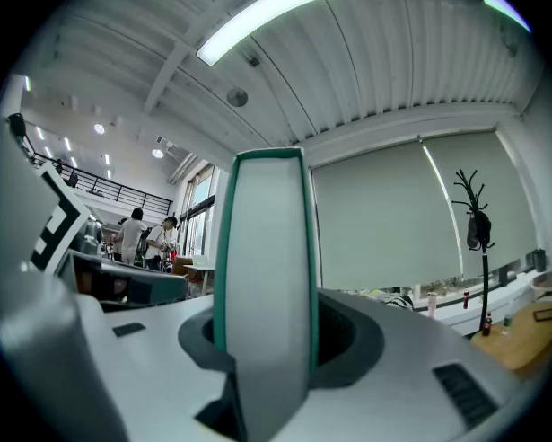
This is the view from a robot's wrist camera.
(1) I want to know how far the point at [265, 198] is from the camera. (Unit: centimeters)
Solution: 9.0 cm
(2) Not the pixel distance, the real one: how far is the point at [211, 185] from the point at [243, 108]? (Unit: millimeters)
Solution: 3358 mm
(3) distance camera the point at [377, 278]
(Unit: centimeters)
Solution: 124.3 cm
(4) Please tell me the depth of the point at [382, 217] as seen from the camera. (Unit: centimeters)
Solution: 135.5 cm
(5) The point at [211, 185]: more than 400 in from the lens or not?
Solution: no
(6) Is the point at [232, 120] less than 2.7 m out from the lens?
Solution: yes
